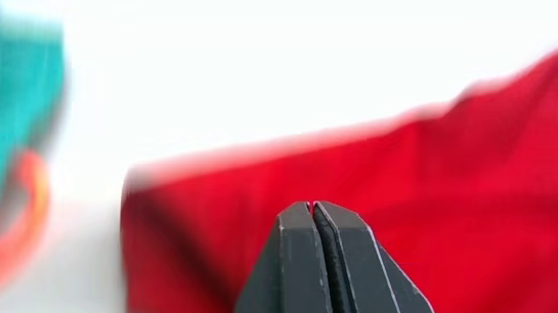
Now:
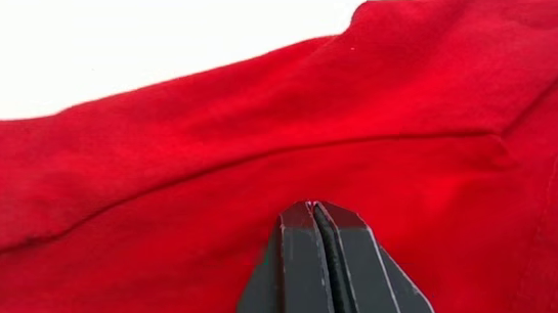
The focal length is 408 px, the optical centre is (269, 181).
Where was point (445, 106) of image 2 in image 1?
[539, 173]
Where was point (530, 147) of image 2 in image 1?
out of view
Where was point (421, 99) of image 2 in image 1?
[519, 165]
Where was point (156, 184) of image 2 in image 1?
hidden
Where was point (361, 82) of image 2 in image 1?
[470, 146]
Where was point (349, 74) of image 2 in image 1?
[461, 139]
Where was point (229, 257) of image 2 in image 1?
hidden
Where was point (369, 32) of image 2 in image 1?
[476, 107]
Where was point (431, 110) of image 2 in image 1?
[527, 175]
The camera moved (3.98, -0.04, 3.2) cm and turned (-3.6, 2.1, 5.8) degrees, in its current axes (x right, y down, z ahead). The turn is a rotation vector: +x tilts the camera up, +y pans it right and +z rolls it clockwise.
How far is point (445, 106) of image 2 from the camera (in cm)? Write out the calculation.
In image 1: (539, 173)
Lens distortion: small
Without the rotation = (539, 173) rotated by (3.6, -2.1, -5.8) degrees = (516, 122)
Disparity in x = 516 − 445 = 71 px
Pixels from centre = 516 − 269 = 247 px
Depth = (focal length × move right − pixels from centre × move ahead) ÷ disparity = (408 × 3.98 − 247 × 3.2) ÷ 71 = (1623.84 − 790.4) ÷ 71 = 833.44 ÷ 71 = 11.7 cm
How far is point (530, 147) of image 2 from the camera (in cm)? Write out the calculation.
In image 1: out of view, so can't triangulate
Depth ≈ 11.0 cm
